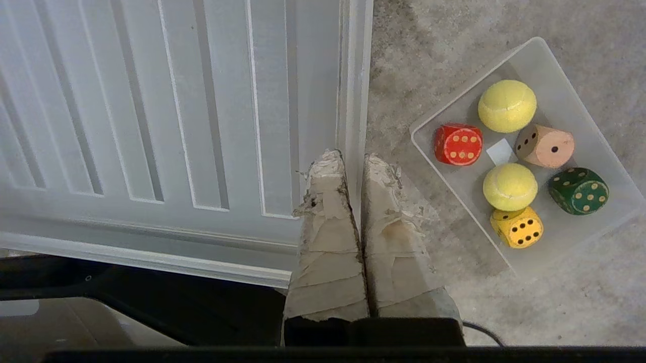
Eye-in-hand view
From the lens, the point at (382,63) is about 16.9 in away.
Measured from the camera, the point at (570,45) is 16.2 in away.
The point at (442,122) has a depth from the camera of 17.4 in.
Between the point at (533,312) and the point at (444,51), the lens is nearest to the point at (444,51).
